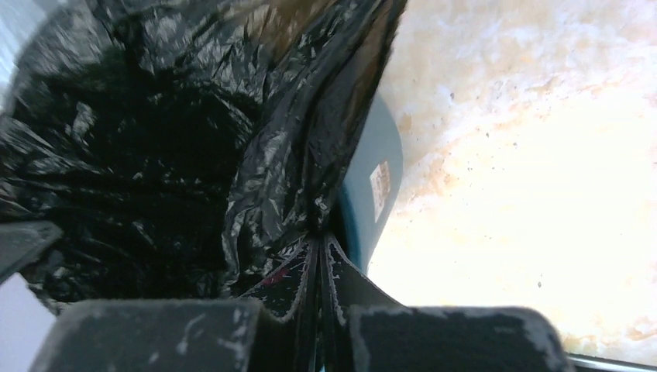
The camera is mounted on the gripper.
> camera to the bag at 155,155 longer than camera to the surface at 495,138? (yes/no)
no
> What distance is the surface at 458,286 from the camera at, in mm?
415 millimeters
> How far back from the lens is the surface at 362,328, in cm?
3.2 centimeters
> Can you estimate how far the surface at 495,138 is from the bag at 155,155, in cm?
33.0 centimeters
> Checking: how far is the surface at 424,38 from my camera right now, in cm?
35.6 centimeters
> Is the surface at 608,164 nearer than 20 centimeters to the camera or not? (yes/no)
no
